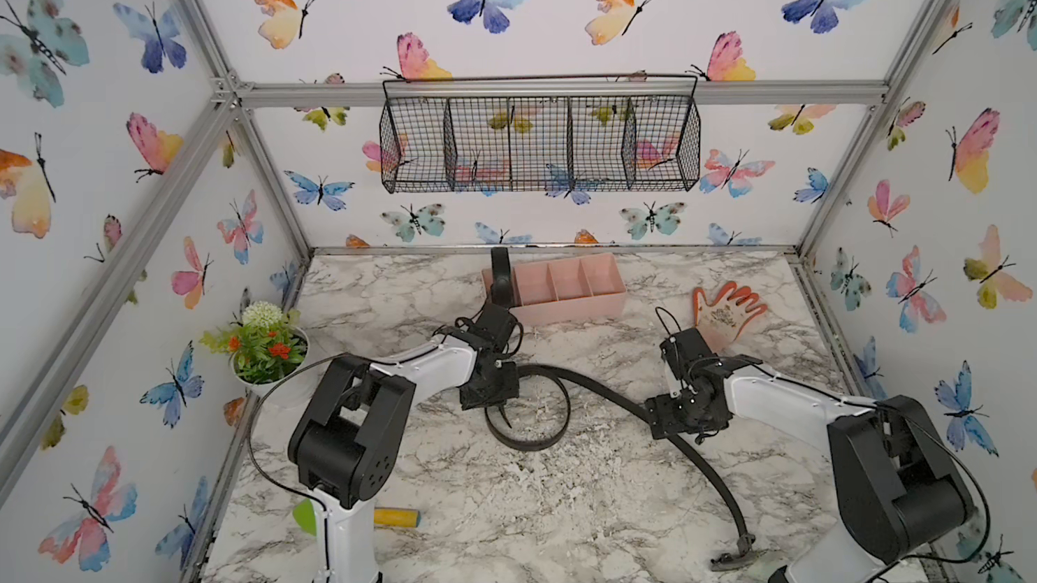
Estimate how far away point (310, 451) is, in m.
0.52
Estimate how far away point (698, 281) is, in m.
1.18
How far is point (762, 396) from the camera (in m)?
0.61
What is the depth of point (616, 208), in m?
1.21
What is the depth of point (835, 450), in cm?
49.1
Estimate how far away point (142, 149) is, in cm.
78.1
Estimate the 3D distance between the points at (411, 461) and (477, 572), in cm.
21.8
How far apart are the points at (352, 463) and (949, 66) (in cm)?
108.8
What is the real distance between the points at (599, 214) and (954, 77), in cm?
68.1
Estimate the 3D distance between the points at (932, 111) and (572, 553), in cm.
95.3
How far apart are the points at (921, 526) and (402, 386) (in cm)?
49.0
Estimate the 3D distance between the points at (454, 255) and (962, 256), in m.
0.95
